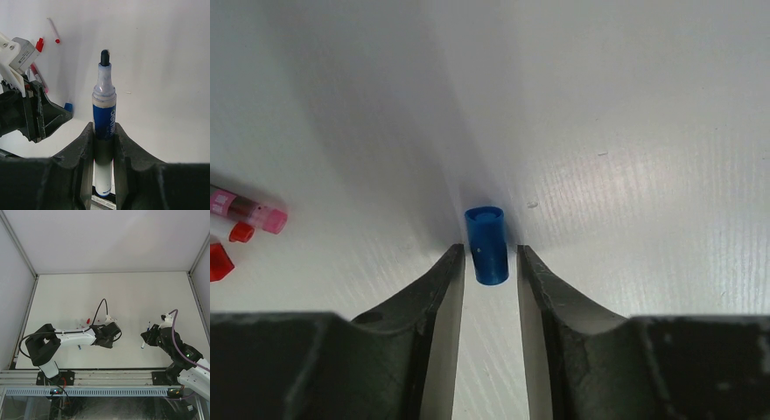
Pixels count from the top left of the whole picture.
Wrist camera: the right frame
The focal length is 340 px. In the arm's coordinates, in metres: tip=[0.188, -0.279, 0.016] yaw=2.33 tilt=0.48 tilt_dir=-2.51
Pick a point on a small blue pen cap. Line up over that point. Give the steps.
Small blue pen cap: at (487, 237)
Going straight down, the gripper lands at: (487, 252)
Gap right in the picture ~ -0.001 m
Gap up in the picture ~ 0.012 m
Picture right, in the arm's axes = (cos(yaw), sin(yaw)) = (cos(2.33), sin(2.33)) = (-0.688, 0.725)
Picture up, in the arm's axes = (-sin(yaw), cos(yaw)) = (-0.725, -0.688)
Move = gap right * picture right + gap up * picture up = -0.001 * (-0.688, 0.725) + 0.012 * (-0.725, -0.688) = (-0.008, -0.009) m
Target = tip + move = (0.188, -0.279) + (-0.008, -0.009) = (0.180, -0.288) m
Distance to move = sqrt((-0.008)**2 + (-0.009)**2) = 0.012 m
Lined up before moving (within 0.02 m)? 0.012 < 0.02, so yes
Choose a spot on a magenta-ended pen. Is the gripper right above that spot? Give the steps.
Magenta-ended pen: at (250, 210)
Going straight down, the gripper lands at: (487, 252)
Gap right in the picture ~ -0.095 m
Gap up in the picture ~ 0.024 m
Picture right, in the arm's axes = (cos(yaw), sin(yaw)) = (cos(2.33), sin(2.33)) = (-0.688, 0.725)
Picture up, in the arm's axes = (-sin(yaw), cos(yaw)) = (-0.725, -0.688)
Move = gap right * picture right + gap up * picture up = -0.095 * (-0.688, 0.725) + 0.024 * (-0.725, -0.688) = (0.048, -0.085) m
Target = tip + move = (0.188, -0.279) + (0.048, -0.085) = (0.236, -0.364) m
Distance to move = sqrt(0.048**2 + (-0.085)**2) = 0.098 m
Lined up (within 0.02 m)? 0.098 >= 0.02, so no
